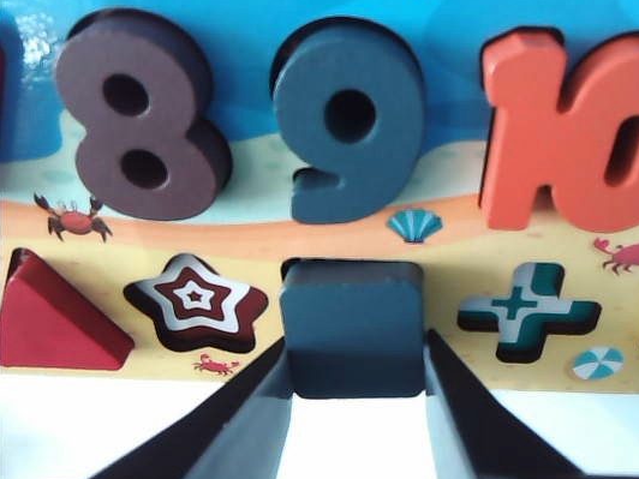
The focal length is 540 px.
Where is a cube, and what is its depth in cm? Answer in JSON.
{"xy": [354, 315], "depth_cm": 11.9}
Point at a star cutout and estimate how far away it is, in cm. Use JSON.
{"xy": [195, 299], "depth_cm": 13.9}
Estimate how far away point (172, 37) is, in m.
0.092
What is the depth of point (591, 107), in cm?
9.5
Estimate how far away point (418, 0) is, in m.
0.091
